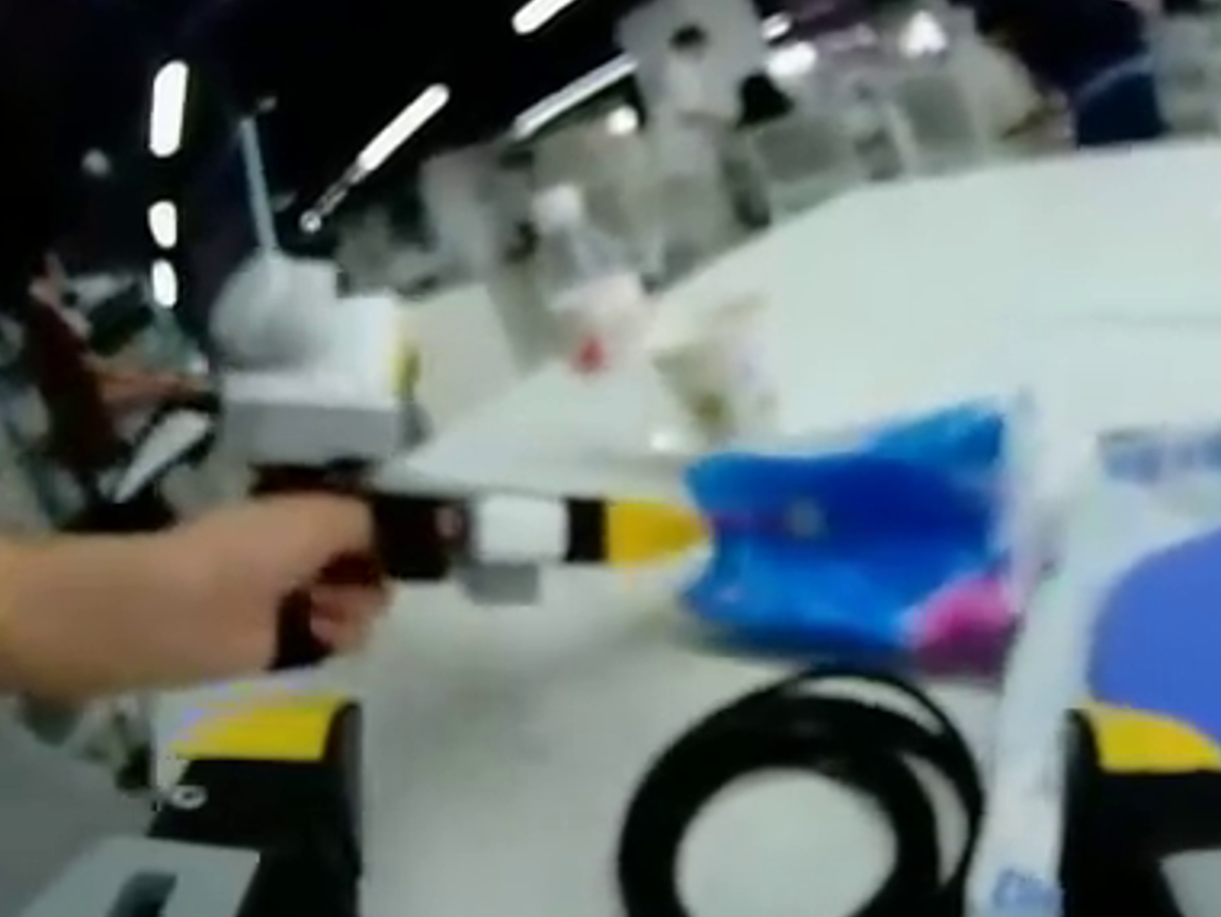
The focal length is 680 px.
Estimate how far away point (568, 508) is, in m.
0.224
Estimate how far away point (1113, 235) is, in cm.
49.9
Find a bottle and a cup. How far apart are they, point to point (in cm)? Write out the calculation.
Bottle: pixel (588, 280), depth ≈ 40.0 cm
Cup: pixel (709, 354), depth ≈ 34.2 cm
Offset across the image ≈ 8.7 cm
Depth offset = 40.0 - 34.2 = 5.8 cm
Distance = sqrt(offset across the image^2 + depth offset^2) = sqrt(8.7^2 + 5.8^2) = 10.5 cm
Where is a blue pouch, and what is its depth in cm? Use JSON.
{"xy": [866, 546], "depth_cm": 23.5}
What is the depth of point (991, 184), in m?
0.816
